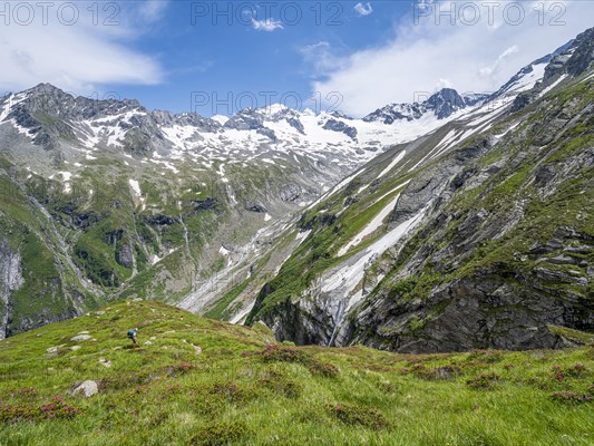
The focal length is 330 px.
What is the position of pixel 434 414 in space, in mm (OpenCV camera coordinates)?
(3342, 4660, 7948)

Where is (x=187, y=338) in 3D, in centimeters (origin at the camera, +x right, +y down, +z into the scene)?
(-947, 1003, 2852)

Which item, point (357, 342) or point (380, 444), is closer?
point (380, 444)

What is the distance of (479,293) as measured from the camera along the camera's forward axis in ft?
112

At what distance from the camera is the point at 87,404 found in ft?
29.1

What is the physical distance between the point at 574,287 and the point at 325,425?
30.3m

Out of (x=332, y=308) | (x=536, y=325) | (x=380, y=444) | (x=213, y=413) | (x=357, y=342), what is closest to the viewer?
(x=380, y=444)

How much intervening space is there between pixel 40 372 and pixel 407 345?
3627 centimetres

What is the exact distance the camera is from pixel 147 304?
59.0 metres

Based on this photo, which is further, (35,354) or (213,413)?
(35,354)

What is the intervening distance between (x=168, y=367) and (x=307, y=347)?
68.1 feet

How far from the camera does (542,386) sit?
9.52 m

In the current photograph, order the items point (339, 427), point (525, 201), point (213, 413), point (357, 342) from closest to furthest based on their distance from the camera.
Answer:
point (339, 427) < point (213, 413) < point (525, 201) < point (357, 342)

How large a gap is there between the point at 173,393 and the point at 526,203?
153 ft

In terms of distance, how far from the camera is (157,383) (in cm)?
1161

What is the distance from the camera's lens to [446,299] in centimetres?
3806

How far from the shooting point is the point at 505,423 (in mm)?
6655

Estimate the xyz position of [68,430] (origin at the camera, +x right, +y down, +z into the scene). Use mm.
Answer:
(-4968, 4527, 7171)

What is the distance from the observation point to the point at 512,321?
30.3 meters

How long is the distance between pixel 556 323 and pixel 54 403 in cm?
3342

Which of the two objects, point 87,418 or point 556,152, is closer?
point 87,418

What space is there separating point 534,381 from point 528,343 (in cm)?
2268

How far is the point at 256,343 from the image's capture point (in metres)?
29.0
